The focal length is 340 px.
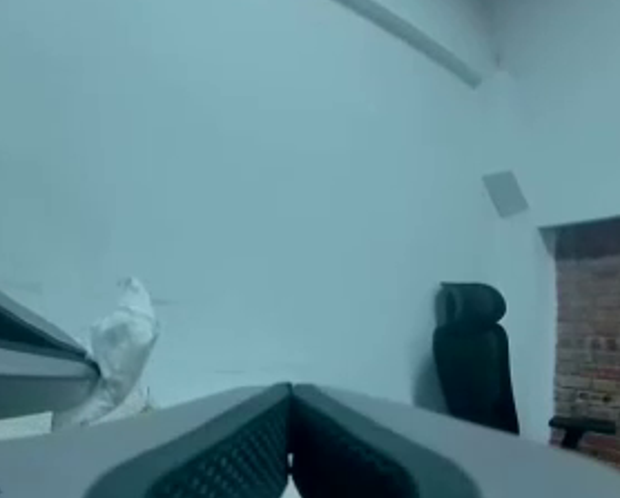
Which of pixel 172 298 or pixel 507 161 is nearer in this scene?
pixel 172 298

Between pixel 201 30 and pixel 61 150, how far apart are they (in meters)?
0.478

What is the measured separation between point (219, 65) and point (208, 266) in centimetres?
51.9

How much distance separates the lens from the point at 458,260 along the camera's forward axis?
1.252 m

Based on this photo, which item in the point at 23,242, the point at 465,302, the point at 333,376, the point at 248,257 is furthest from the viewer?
the point at 465,302

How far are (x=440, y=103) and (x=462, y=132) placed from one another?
0.171m

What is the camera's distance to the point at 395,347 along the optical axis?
1.053 m

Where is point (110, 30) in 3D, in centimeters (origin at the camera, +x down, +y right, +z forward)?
(-52.0, -48.3, 63.4)

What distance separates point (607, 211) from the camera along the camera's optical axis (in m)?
1.092

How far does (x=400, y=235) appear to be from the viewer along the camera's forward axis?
108.5 cm

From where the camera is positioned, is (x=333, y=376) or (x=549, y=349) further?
(x=549, y=349)

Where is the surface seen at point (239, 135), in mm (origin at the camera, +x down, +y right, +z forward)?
(-287, -178, 806)

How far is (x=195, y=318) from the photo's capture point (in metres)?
0.732

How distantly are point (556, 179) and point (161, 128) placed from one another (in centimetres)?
154.1

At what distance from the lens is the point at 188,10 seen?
0.735 m

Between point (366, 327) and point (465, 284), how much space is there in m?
0.423

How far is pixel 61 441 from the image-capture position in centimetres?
6.6

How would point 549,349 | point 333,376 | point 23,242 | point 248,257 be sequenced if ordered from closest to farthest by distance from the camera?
point 23,242 → point 248,257 → point 333,376 → point 549,349

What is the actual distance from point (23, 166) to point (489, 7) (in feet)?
7.447

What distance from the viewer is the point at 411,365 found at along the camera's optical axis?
1.092 metres

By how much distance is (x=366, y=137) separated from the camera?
1033 millimetres

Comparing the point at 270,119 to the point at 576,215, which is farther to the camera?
the point at 576,215

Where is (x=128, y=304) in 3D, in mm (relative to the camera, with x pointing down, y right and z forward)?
(39, -121, 207)
